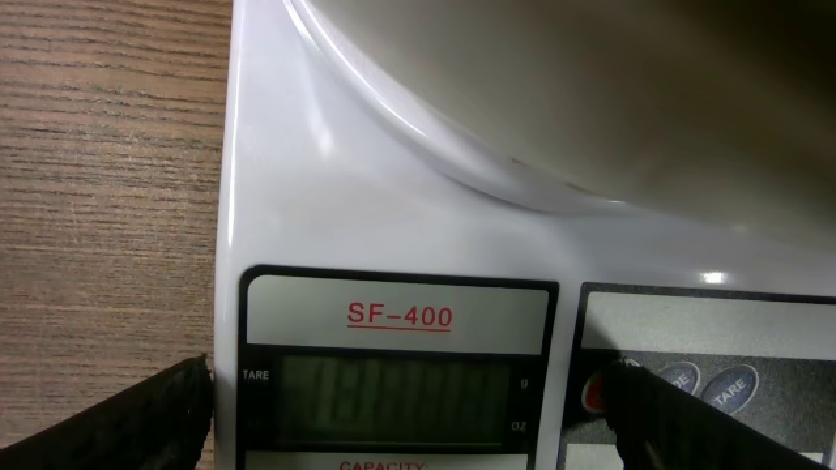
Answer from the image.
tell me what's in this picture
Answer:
a white sf-400 digital scale with a pale bowl on it sits on a brown wood-grain surface, with two dark gripper fingers at the bottom edge.
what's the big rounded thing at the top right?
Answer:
a white bowl
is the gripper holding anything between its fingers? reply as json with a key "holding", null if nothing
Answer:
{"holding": null}
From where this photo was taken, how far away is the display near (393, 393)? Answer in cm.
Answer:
9.3 cm
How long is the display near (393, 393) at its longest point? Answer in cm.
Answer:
5.0 cm
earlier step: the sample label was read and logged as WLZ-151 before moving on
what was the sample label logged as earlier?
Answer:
the sample label was logged as WLZ-151.
